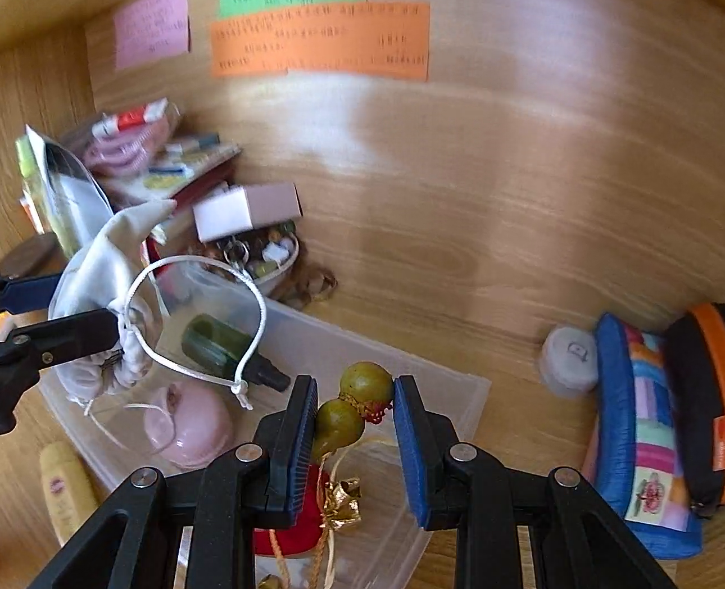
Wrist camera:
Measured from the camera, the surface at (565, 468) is 2.6 inches away.
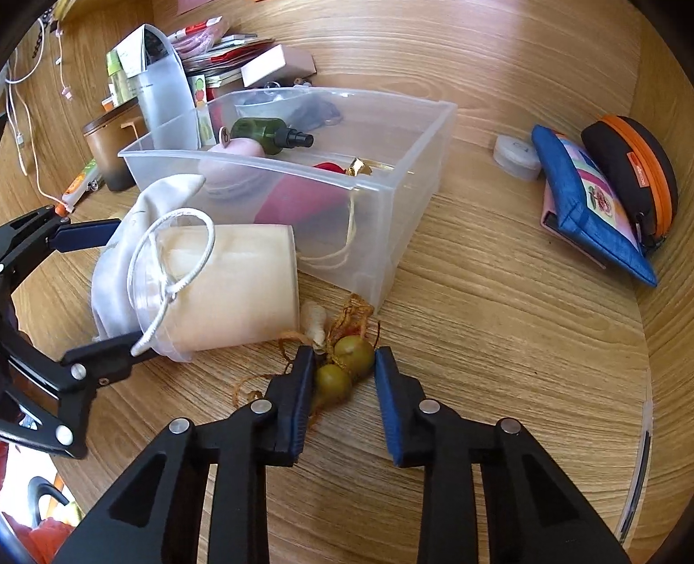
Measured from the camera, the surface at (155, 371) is 4.7 inches away.
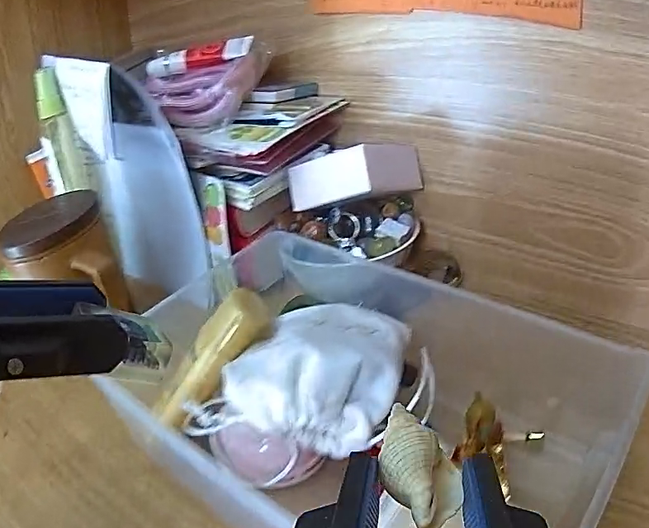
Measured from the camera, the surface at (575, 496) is 8.6 inches away.
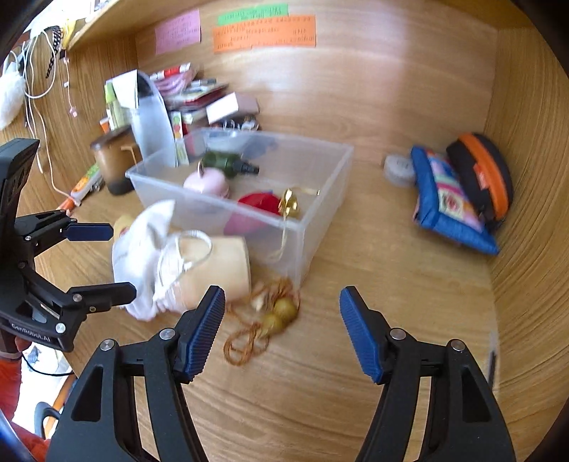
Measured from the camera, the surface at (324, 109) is 13.4 inches away.
